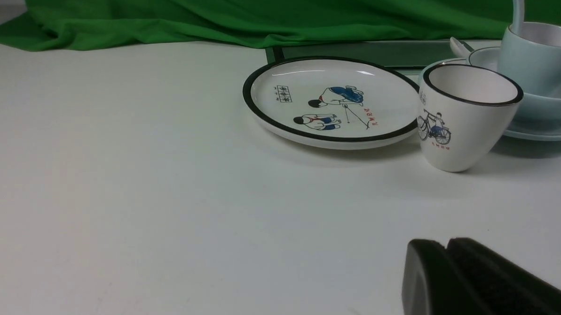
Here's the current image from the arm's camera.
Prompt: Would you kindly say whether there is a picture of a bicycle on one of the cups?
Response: Yes, there is

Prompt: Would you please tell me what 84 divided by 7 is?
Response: 12

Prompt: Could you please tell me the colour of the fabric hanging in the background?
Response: Green

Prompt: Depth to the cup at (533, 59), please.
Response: 0.395 m

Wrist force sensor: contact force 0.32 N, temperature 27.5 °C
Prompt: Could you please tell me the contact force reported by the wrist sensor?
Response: 0.32 N

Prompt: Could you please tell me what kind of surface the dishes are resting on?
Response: A white tabletop

